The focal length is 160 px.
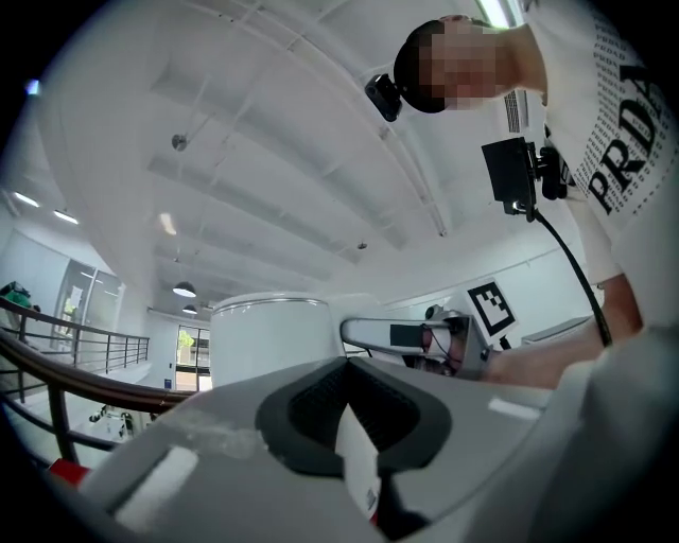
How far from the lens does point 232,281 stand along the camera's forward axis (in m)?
5.38

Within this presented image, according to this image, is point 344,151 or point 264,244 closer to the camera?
point 344,151

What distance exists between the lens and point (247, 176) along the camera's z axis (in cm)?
236.3

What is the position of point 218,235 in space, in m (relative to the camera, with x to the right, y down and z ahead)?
(-3.283, -1.001, 3.546)

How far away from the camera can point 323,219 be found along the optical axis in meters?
3.54

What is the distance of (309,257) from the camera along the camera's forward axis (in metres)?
4.86

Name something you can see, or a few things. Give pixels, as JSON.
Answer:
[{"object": "thin white strip", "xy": [355, 451]}]

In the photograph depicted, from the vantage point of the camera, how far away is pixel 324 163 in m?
2.28

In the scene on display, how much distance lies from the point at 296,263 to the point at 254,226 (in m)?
1.90

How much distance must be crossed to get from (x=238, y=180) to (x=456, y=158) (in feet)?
12.64

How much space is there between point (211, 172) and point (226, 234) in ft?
5.90

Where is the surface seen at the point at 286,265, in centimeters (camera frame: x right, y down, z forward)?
(-174.2, -25.1, 489.6)

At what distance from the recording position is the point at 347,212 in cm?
336.9

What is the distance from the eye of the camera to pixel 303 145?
1.97 metres

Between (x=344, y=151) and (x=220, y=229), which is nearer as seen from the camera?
(x=344, y=151)

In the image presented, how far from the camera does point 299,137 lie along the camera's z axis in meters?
1.85

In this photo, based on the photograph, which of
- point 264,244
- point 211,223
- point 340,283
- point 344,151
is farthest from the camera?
point 340,283

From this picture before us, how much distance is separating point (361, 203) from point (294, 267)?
304.8cm
